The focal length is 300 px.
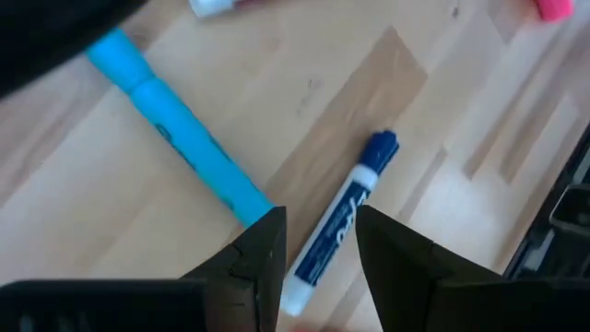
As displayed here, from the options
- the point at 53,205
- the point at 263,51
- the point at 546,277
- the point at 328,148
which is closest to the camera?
the point at 53,205

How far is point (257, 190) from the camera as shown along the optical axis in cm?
15.2

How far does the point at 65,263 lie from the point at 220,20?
0.133 m

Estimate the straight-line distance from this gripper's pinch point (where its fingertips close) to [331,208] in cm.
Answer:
6.3

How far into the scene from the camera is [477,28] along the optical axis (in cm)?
21.6

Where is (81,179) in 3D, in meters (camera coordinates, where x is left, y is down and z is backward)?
(0.095, 0.005, -0.131)

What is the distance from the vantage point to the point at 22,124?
0.396 feet

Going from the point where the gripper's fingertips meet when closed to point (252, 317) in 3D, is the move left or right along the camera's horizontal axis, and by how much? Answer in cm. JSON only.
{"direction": "left", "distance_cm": 1.9}

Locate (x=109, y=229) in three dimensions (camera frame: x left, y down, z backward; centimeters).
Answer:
(8.7, 2.8, -13.7)

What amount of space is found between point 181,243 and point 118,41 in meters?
0.096

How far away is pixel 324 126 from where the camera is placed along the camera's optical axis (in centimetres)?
17.5

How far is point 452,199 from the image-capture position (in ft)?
0.744

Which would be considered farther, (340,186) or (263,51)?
(340,186)

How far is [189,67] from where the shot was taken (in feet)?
0.468

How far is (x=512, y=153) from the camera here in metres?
0.249

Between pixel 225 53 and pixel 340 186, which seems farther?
pixel 340 186

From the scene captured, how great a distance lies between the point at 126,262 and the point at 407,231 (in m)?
0.130

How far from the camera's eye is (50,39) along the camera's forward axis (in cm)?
12.0

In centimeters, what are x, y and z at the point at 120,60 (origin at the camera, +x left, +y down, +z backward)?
(7.1, -4.4, -12.0)

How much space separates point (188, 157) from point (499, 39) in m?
0.242

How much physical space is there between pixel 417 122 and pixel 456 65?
0.177 feet

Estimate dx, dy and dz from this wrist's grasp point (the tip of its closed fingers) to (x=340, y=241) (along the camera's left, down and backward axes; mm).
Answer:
(-15, 22, -62)

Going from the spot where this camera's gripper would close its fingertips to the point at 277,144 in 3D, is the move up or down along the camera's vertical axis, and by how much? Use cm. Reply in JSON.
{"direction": "up", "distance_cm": 3.3}

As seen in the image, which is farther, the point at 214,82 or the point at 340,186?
the point at 340,186

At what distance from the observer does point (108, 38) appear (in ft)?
0.388

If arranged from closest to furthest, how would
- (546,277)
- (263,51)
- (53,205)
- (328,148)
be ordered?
(53,205) < (263,51) < (328,148) < (546,277)

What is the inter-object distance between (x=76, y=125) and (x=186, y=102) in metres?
0.047
